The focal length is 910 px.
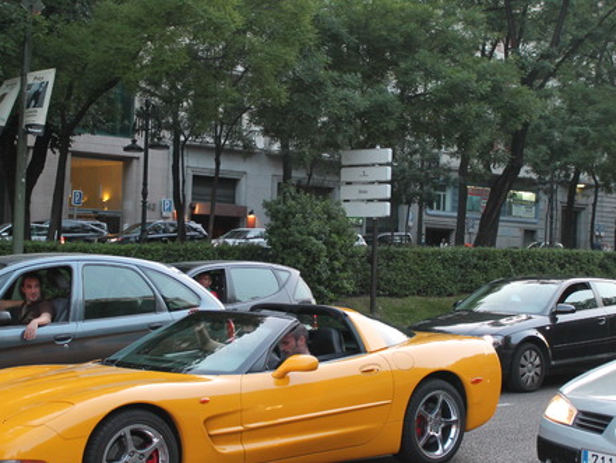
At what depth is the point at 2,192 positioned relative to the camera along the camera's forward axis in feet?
134

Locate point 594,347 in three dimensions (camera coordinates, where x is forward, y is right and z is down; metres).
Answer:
(12.95, 4.01, 1.63)

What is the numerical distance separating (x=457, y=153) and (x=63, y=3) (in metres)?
10.8

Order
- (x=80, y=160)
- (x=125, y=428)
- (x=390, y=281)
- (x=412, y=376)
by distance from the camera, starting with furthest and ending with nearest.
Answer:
1. (x=80, y=160)
2. (x=390, y=281)
3. (x=412, y=376)
4. (x=125, y=428)

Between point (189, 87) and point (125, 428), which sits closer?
point (125, 428)

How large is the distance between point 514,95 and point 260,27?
7.25 metres

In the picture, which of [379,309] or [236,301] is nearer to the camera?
[236,301]

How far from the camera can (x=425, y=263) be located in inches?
889

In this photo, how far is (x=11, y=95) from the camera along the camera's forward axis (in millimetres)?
15299

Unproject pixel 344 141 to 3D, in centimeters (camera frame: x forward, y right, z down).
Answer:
(2069, 82, -203)

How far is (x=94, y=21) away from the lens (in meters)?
17.0

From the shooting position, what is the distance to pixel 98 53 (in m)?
16.4

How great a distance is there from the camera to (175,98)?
751 inches

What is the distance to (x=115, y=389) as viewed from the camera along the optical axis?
17.9ft

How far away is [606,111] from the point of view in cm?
2991

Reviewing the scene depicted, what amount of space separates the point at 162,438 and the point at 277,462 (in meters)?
0.93

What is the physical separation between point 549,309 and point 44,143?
1380cm

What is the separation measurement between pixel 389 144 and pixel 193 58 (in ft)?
18.8

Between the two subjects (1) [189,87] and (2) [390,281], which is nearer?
(1) [189,87]

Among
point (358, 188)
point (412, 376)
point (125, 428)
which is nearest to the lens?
point (125, 428)

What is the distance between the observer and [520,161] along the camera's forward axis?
26.0 metres

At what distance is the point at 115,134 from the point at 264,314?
3884 centimetres

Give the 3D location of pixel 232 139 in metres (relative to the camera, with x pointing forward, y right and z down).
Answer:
(30.31, -2.53, -3.09)
